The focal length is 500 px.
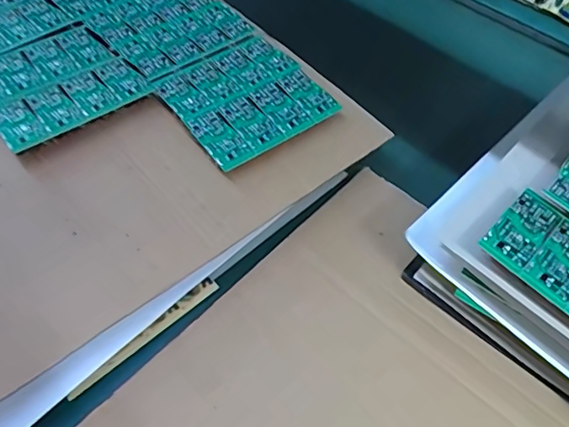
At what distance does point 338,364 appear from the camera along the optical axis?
1.324ft

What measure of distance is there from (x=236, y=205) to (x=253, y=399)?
19.1cm

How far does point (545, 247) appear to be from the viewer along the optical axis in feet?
1.106

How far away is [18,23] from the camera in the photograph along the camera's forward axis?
0.595 metres

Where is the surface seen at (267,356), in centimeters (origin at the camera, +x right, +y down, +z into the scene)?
(-1.3, 11.5, 41.2)

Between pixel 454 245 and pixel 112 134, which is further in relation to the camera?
pixel 112 134

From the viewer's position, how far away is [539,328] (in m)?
0.353

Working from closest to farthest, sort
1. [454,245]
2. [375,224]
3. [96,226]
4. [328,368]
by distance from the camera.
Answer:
[454,245]
[328,368]
[375,224]
[96,226]

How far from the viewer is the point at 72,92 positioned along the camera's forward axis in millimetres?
535

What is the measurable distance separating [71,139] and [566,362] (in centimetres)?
47.0

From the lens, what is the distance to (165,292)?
411mm

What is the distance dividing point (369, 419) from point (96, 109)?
373 mm

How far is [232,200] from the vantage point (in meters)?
0.501

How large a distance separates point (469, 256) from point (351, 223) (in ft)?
0.486

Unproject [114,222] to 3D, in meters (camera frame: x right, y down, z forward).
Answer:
(-0.205, 0.011, 0.635)

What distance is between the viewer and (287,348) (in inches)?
16.28

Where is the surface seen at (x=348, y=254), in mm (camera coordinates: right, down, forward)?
(60, 38, 465)

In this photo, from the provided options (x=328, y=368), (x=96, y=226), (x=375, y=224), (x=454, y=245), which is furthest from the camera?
(x=96, y=226)

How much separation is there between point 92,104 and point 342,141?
0.802ft

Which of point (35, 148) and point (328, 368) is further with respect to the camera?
point (35, 148)

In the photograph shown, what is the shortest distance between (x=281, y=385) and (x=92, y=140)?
300 millimetres

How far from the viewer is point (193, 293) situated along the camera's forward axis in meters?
0.442
